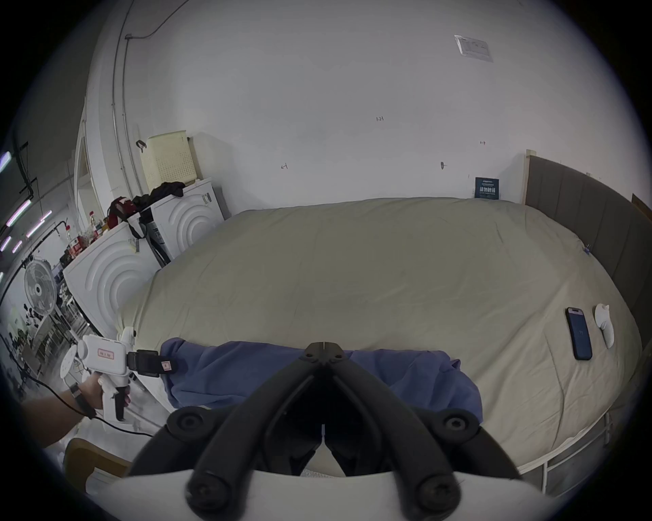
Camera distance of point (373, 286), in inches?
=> 17.5 in
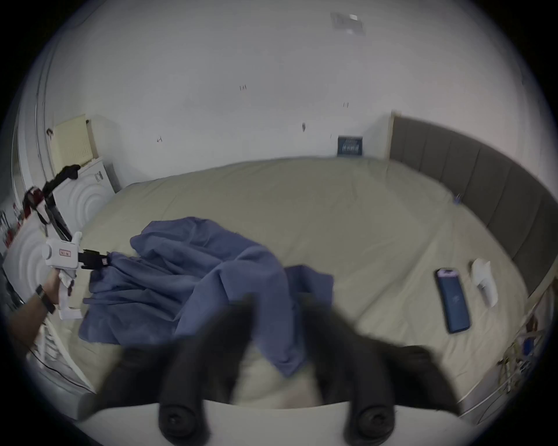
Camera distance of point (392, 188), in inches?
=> 20.2 in
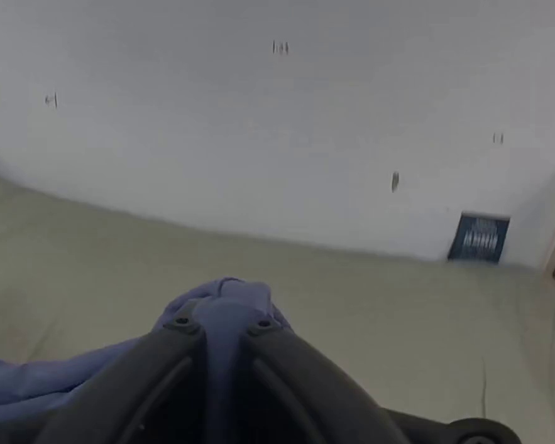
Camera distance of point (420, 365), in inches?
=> 22.8 in
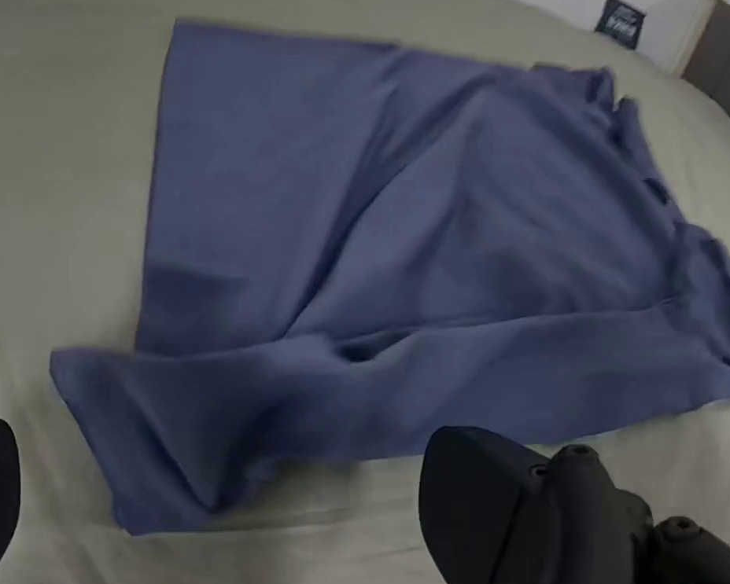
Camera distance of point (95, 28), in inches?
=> 13.3 in
